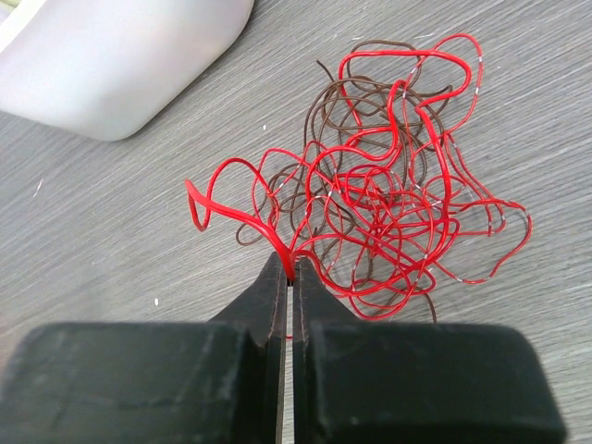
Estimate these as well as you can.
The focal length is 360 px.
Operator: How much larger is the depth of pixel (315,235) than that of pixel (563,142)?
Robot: 0.057 m
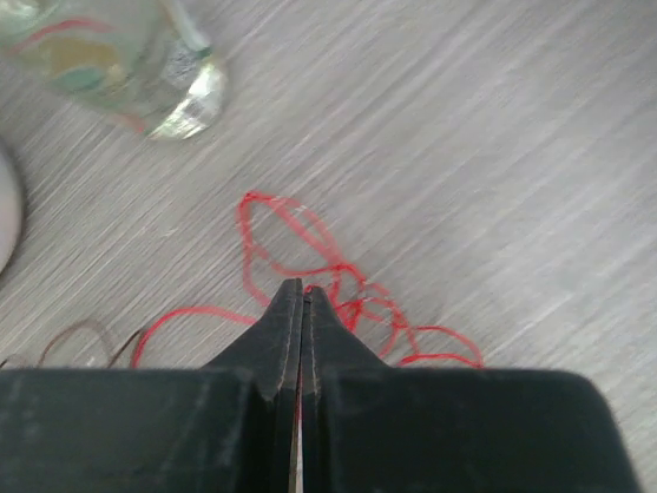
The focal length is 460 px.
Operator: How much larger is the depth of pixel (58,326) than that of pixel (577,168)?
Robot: 0.047 m
